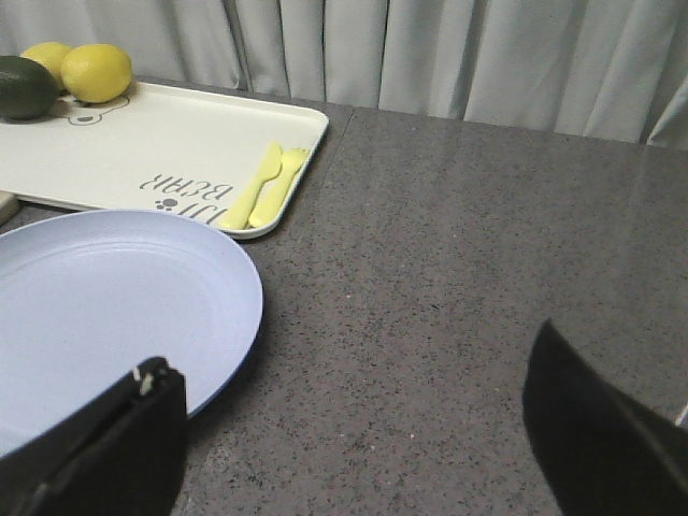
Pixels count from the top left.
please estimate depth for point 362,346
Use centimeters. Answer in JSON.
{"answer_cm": 37.3}
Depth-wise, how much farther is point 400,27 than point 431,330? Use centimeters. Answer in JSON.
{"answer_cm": 23.9}
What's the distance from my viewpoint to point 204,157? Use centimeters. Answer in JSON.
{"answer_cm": 56.2}
